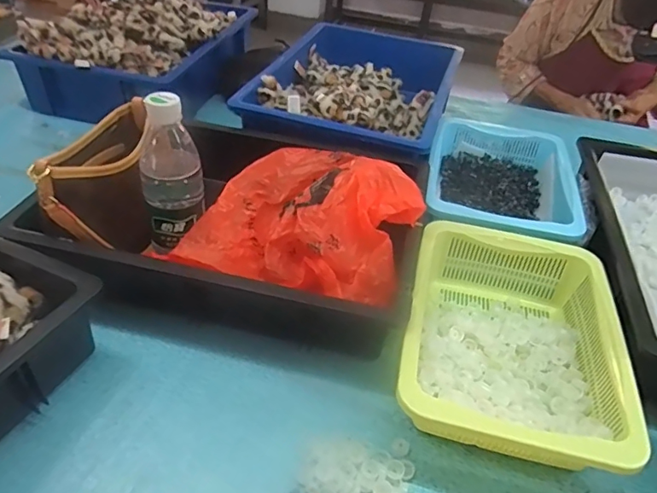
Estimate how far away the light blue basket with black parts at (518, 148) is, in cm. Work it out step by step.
Edge pixels: (428, 164), (579, 192)
True size ≈ 23.5 cm
Size in pixels = √((579 − 428)² + (192 − 164)²) = 154 px
Focal length ≈ 500 px
Depth = focal length × true size ÷ size in pixels = 500 × 23.5 ÷ 154 = 76.3 cm
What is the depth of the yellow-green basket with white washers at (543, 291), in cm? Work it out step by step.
Edge pixels: (396, 384), (636, 382)
True size ≈ 25.5 cm
Size in pixels = √((636 − 396)² + (384 − 382)²) = 240 px
Depth = focal length × true size ÷ size in pixels = 500 × 25.5 ÷ 240 = 53.1 cm
